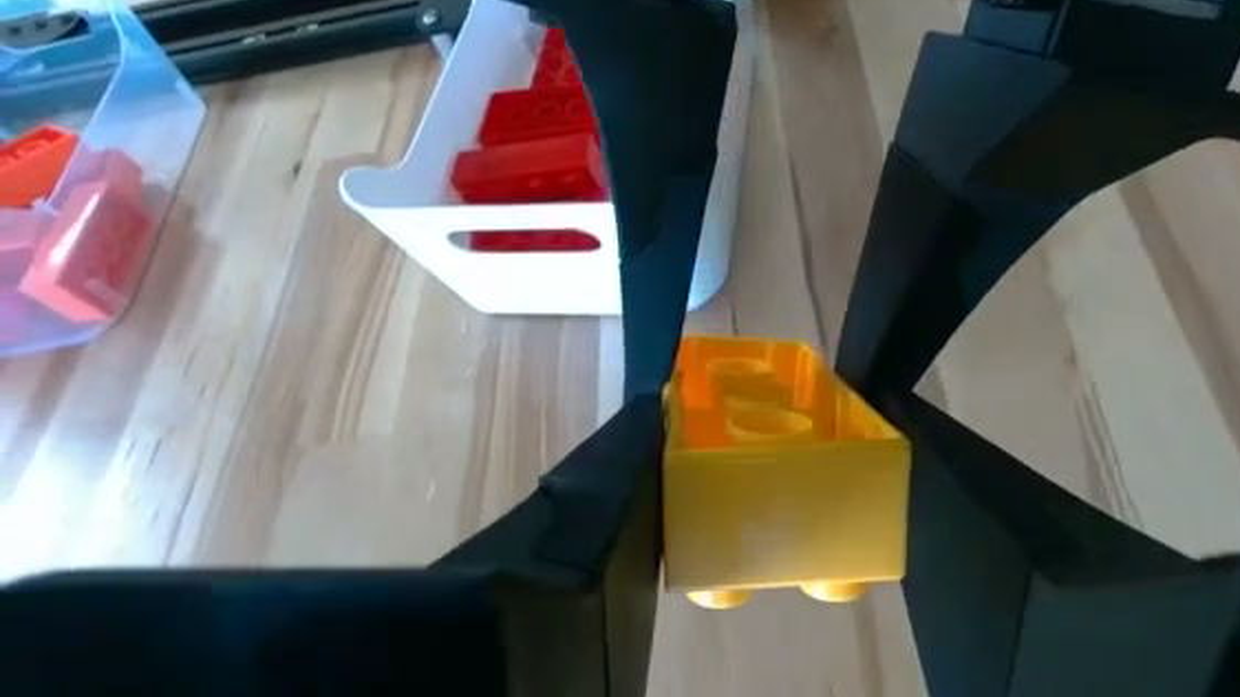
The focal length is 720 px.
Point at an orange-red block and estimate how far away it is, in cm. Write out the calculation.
Position in the image: (80, 279)
Edge pixels: (62, 313), (136, 165)
Size in pixels = √((136 − 62)² + (313 − 165)²) = 165 px
True size ≈ 8.6 cm
Depth = focal length × true size ÷ size in pixels = 720 × 8.6 ÷ 165 = 37.5 cm
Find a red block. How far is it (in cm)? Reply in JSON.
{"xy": [546, 170], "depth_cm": 30.5}
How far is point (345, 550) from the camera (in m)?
0.276
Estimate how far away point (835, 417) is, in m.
0.102
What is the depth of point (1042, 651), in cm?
6.1
